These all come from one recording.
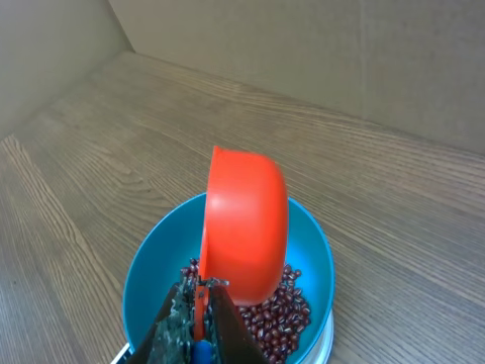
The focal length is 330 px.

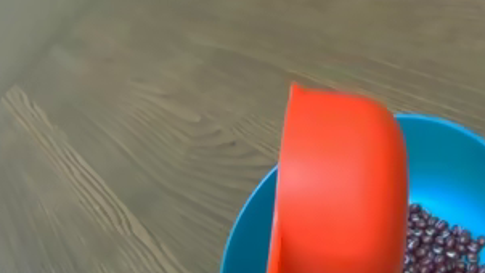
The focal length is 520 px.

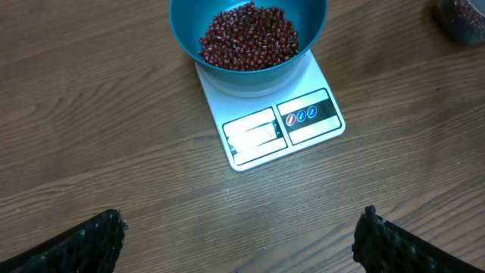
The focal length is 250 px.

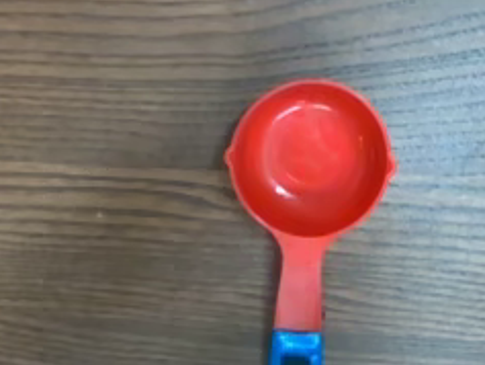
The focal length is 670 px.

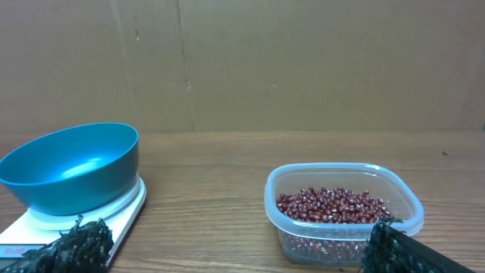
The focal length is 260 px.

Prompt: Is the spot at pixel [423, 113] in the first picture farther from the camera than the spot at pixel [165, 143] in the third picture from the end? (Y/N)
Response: Y

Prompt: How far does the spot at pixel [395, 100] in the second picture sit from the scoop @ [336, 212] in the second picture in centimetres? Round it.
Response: 34

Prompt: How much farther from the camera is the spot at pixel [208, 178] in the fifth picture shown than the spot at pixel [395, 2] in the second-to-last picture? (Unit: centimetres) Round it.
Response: 17

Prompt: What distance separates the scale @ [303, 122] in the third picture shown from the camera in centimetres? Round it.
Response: 31

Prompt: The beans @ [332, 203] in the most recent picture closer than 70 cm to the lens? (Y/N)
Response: Y

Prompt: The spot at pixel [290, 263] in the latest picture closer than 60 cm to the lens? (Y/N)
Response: Y

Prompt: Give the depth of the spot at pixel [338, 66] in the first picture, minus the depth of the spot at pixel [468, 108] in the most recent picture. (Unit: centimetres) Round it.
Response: -14

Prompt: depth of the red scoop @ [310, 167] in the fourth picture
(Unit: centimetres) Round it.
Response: 29

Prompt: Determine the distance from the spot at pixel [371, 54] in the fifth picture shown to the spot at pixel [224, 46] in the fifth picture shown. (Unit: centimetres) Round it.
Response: 30

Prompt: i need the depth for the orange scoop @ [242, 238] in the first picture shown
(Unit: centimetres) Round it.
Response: 11

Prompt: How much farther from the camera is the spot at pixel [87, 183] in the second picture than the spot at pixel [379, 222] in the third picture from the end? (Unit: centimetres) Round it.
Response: 53

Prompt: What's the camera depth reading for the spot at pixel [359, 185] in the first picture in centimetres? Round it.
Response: 40

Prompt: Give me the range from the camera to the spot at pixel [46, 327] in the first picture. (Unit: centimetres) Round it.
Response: 38

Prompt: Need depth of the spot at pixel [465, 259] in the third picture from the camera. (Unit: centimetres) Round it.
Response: 27

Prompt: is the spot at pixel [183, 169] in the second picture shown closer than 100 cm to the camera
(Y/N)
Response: Y

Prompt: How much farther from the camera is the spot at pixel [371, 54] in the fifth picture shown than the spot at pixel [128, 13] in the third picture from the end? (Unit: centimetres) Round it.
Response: 14

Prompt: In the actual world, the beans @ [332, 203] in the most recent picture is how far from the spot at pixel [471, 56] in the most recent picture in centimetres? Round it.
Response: 47

